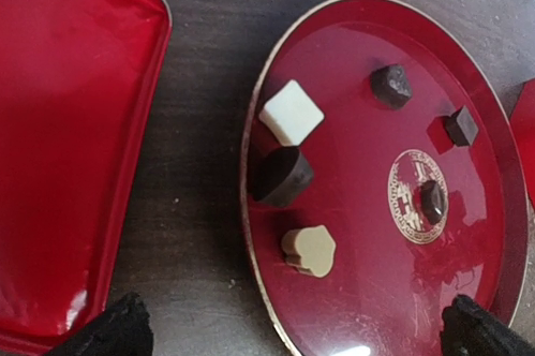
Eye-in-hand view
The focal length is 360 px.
In an image editor, if I drag the gripper horizontally until it overlaps the red lid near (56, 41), which direction, right or left, do I drag?
=> left
Asked to hand over the left-hand one of the two as seen in the picture, which would you give, the white cube near (290, 114) or the red lid?
=> the red lid
